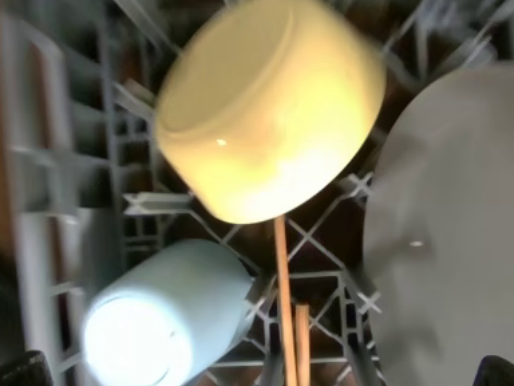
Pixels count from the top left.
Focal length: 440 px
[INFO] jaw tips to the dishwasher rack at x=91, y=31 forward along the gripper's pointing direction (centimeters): 23.7
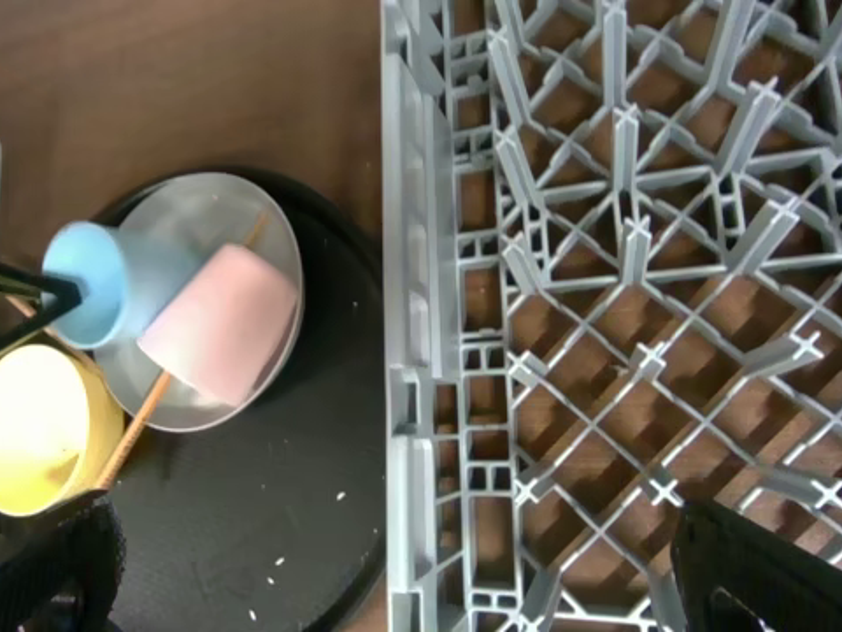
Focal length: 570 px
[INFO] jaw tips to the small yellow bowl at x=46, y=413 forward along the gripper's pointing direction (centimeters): 28.9
